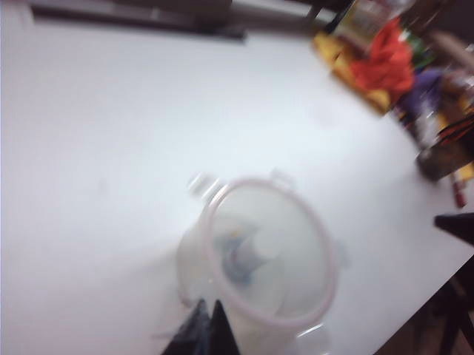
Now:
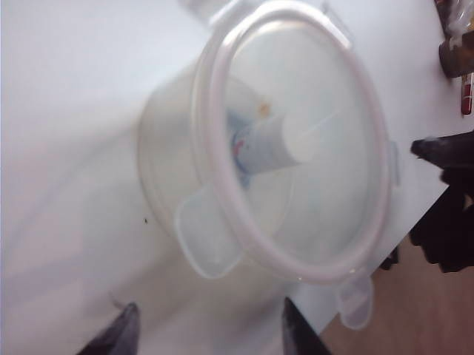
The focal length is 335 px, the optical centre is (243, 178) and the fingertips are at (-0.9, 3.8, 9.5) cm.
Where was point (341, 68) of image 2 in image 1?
[288, 202]
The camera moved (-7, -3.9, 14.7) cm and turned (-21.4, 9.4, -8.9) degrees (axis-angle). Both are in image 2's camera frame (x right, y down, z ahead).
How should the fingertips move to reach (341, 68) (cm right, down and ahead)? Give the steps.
Match in image 1: (288, 202)
Lens distortion: small
Without the rotation = (288, 202) rotated by (21.4, -9.4, 8.9) degrees = (239, 77)
Shift in x = 239 - 341 = -102 px
Pixels from centre = 239 - 243 = -4 px
Depth = (focal length * move right - pixels from centre * move ahead) / shift = (335 * (-7) - (-4) * 14.7) / (-102) = (-2345 - (-58.8)) / (-102) = -2286.2 / (-102) = 22.4 cm
Right of the camera = (x - centre x) * depth / focal length = (341 - 243) * 22.4 / 335 = 6.6 cm
Down from the camera = (y - centre y) * depth / focal length = (68 - 178) * 22.4 / 335 = -7.4 cm
Offset = (right, down, depth) - fingertips = (6.6, -7.4, 22.4) - (-0.9, 3.8, 9.5) = (7.5, -11.2, 12.9) cm
If I closed now, would that point be between the fingertips? no
